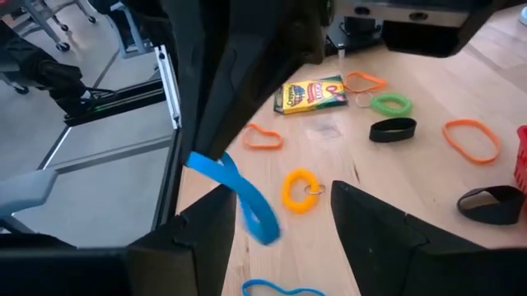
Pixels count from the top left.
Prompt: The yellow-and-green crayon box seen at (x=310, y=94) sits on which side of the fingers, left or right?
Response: right

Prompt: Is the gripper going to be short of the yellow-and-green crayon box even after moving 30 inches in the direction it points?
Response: No

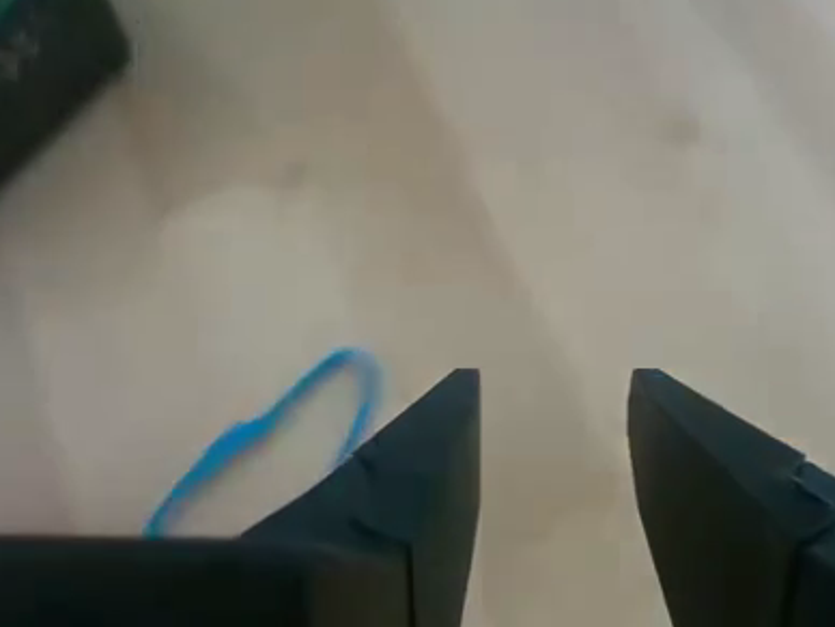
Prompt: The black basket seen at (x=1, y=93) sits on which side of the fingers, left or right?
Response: left

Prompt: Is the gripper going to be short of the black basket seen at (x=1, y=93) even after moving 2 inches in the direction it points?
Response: Yes

